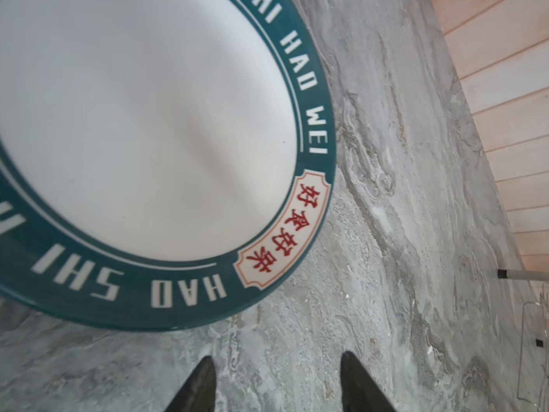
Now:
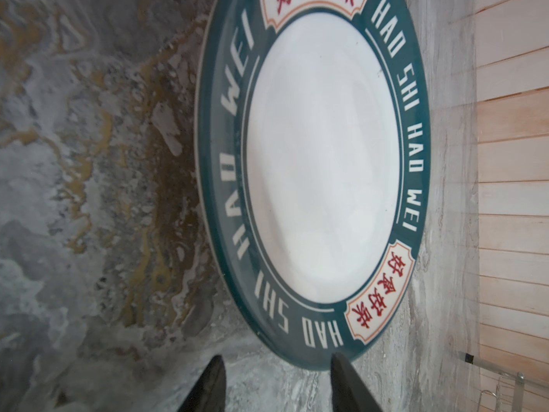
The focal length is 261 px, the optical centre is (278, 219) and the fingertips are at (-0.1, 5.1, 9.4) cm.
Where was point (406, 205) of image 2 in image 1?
[308, 128]
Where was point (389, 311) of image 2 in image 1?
[301, 247]
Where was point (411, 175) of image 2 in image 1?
[305, 94]
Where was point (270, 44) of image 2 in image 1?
out of view
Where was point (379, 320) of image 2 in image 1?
[287, 259]
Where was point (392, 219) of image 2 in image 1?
[295, 149]
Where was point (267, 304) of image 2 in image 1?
[69, 277]
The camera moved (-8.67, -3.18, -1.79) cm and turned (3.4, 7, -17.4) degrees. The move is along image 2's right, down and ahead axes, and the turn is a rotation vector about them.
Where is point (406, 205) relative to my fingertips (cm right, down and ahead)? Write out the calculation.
In image 1: (308, 128)
Lens distortion: small
With the camera's turn undone = (308, 128) rotated by (-3.4, -7, 17.4) degrees = (299, 154)
Parallax in x = 299 - 406 = -107 px
Pixels from centre = 299 - 278 = 21 px
Depth = (focal length * move right - pixels from centre * move ahead) / parallax = (261 * (-8.67) - 21 * (-1.79)) / (-107) = (-2262.87 - (-37.59)) / (-107) = -2225.28 / (-107) = 20.8 cm
Right of the camera = (x - centre x) * depth / focal length = (406 - 278) * 20.8 / 261 = 10.2 cm
Down from the camera = (y - centre y) * depth / focal length = (205 - 219) * 20.8 / 261 = -1.1 cm
From the fingertips = (right, down, depth) - fingertips = (10.2, -1.1, 20.8) - (-0.1, 5.1, 9.4) = (10.3, -6.2, 11.4) cm
Between the fingers? no
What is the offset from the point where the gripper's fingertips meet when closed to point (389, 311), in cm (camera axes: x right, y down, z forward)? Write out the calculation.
In image 1: (301, 247)
Lens distortion: small
With the camera's turn undone = (301, 247) rotated by (-3.4, -7, 17.4) degrees = (258, 263)
Parallax in x = 258 - 389 = -131 px
Pixels from centre = 258 - 278 = -20 px
Depth = (focal length * move right - pixels from centre * move ahead) / parallax = (261 * (-8.67) - (-20) * (-1.79)) / (-131) = (-2262.87 - 35.8) / (-131) = -2298.67 / (-131) = 17.5 cm
Right of the camera ≈ 7.5 cm
Down from the camera ≈ 5.8 cm
From the fingertips = (right, down, depth) - fingertips = (7.5, 5.8, 17.5) - (-0.1, 5.1, 9.4) = (7.6, 0.7, 8.1) cm
Between the fingers? no
